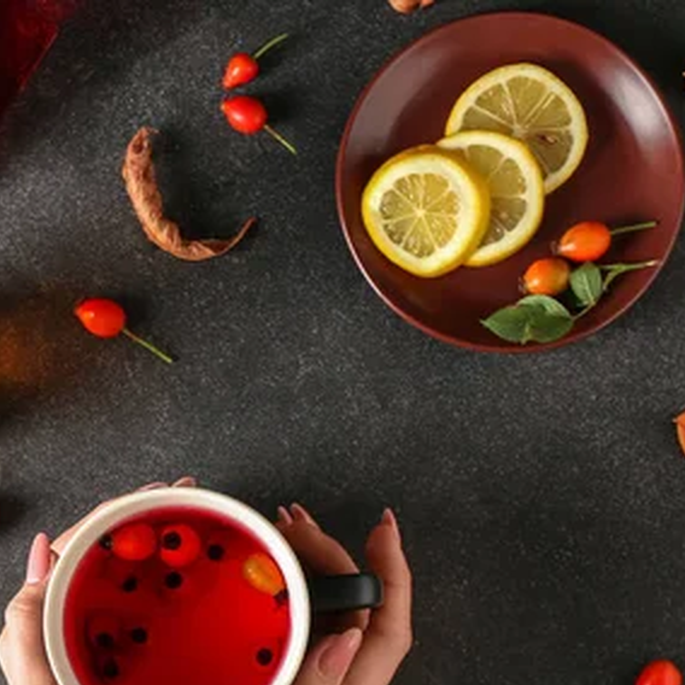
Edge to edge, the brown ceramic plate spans 15.8 cm.
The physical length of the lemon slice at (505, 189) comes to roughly 5.5 cm.
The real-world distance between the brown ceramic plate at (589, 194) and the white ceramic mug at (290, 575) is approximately 24.9 cm.
